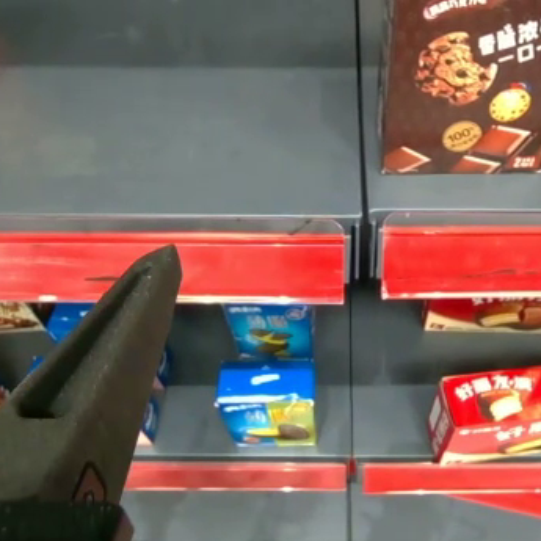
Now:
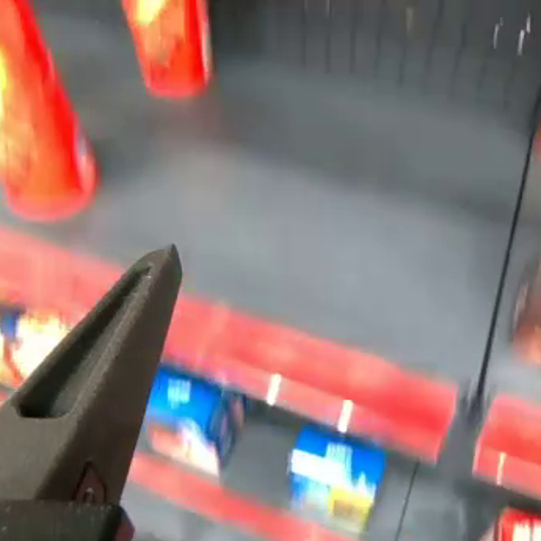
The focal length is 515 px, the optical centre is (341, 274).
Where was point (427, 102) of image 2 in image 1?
out of view
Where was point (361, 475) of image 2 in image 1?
[293, 396]
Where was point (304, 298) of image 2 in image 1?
[148, 191]
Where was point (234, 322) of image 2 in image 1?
[73, 240]
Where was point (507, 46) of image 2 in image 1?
out of view
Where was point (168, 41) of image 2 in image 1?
out of view
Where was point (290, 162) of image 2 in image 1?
[95, 64]
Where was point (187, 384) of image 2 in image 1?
hidden
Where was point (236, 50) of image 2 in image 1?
out of view
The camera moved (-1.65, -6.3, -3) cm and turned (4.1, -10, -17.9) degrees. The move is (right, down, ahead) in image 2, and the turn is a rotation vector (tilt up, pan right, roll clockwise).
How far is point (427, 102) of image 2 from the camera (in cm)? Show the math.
In image 1: out of view, so can't triangulate
Estimated depth ≈ 47.8 cm
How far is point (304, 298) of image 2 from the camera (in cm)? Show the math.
In image 1: (148, 191)
Lens distortion: small
Without the rotation = (148, 191) rotated by (-4.1, 10, 17.9) degrees = (272, 192)
Disparity in y = 192 - 298 = -106 px
Pixels from centre = 192 - 274 = -82 px
Depth = (focal length * move down - pixels from centre * move ahead) / disparity = (515 * (-6.3) - (-82) * (-3)) / (-106) = (-3244.5 - 246) / (-106) = -3490.5 / (-106) = 32.9 cm
